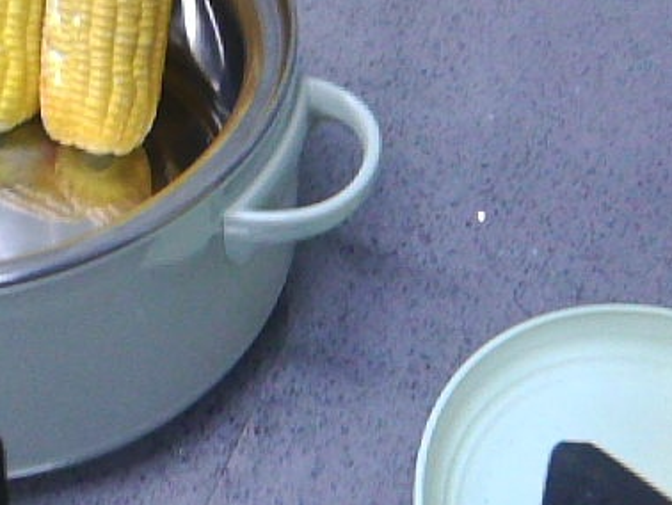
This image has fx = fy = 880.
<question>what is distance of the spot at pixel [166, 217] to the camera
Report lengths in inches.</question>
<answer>about 10.3 inches</answer>
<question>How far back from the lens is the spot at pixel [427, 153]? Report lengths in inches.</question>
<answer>about 18.8 inches</answer>
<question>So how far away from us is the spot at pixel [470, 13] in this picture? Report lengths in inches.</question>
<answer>about 22.1 inches</answer>
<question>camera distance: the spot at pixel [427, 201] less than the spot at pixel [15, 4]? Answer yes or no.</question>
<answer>no</answer>
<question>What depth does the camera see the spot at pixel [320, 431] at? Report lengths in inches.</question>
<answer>about 14.5 inches</answer>
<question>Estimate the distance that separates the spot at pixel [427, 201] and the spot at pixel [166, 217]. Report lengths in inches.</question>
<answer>about 8.6 inches</answer>
